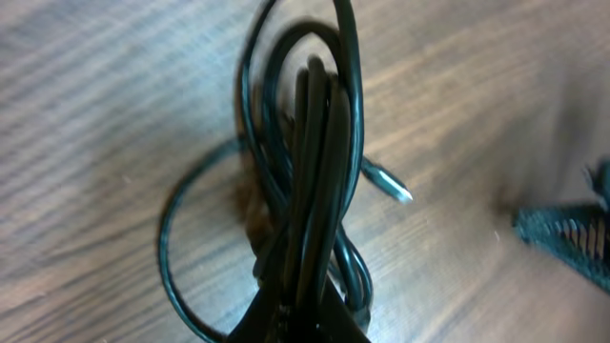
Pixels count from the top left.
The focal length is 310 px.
Estimate how far from the lens the spot at pixel <96, 312> is. Give it in m.
0.147 meters
Which sits closer to the camera, the spot at pixel <112, 77> or the spot at pixel <358, 195>, in this frame?
the spot at pixel <112, 77>
closer one? the spot at pixel <579, 217> / the spot at pixel <280, 112>
the spot at pixel <280, 112>
What is the distance between the spot at pixel <181, 165> and the spot at pixel <280, 112>, measured point to point (m)?
0.056 meters
depth of the spot at pixel <228, 185>
Give it in m.
0.160 meters
need distance the spot at pixel <358, 195> to the spot at pixel <228, 185>
Give it in m.
0.075 meters
